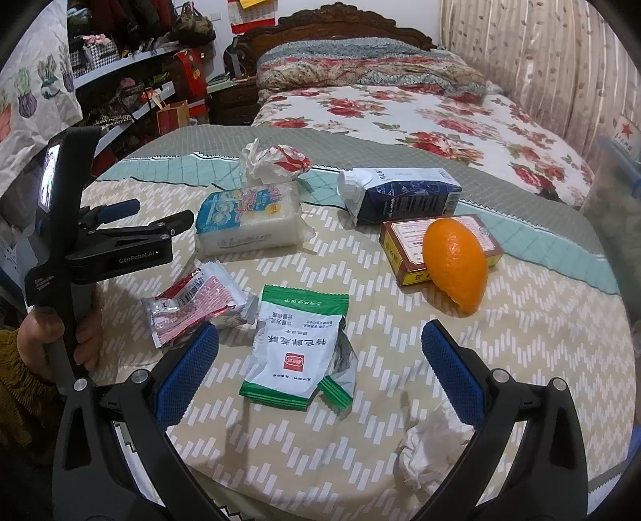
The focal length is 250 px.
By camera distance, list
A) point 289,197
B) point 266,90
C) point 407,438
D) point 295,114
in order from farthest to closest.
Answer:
point 266,90
point 295,114
point 289,197
point 407,438

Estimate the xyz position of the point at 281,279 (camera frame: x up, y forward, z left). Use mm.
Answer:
(-18, 209, 33)

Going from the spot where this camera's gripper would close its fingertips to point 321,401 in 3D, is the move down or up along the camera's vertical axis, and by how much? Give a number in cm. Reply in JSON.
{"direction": "down", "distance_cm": 5.9}

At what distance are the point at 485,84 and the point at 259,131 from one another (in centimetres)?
139.7

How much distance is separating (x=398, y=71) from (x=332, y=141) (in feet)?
3.738

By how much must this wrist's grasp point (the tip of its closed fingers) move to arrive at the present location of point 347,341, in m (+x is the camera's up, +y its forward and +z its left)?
(-0.020, 0.030, -0.017)

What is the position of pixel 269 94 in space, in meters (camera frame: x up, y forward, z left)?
(0.824, 1.033, 0.258)

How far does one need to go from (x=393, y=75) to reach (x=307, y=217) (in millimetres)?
1299

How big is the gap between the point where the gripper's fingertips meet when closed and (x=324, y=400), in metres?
0.061

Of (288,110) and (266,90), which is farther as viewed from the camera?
(266,90)

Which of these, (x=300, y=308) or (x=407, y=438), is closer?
(x=407, y=438)

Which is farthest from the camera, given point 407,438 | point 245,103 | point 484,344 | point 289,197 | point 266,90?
point 245,103

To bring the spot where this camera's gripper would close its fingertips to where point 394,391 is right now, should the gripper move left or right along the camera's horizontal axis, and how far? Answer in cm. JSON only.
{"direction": "right", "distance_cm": 5.0}

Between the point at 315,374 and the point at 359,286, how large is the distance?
0.084m

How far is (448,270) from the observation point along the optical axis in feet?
0.563

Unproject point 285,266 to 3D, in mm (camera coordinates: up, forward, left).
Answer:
(-8, 218, 31)

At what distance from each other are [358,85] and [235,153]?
3.351ft

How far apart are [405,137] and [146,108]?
4.806 ft

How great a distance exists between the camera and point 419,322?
179 mm

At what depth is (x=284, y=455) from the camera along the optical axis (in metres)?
0.120

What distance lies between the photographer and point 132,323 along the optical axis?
174mm

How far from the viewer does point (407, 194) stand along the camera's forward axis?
0.737ft

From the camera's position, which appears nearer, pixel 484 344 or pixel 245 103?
pixel 484 344

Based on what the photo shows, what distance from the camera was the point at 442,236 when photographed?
0.611 ft

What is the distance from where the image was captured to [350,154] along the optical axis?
1.193ft

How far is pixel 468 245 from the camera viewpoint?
6.94 inches

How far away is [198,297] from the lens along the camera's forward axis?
18.7 centimetres
